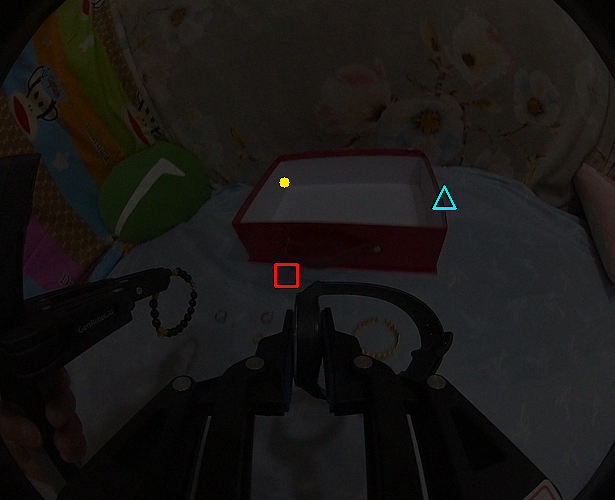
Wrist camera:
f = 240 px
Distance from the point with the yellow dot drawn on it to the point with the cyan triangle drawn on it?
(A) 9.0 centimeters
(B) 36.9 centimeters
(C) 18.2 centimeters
(B)
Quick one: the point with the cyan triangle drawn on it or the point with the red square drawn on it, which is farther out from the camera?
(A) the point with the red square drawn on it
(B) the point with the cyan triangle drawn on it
(B)
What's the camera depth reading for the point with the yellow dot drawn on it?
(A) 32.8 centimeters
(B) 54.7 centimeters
(B)
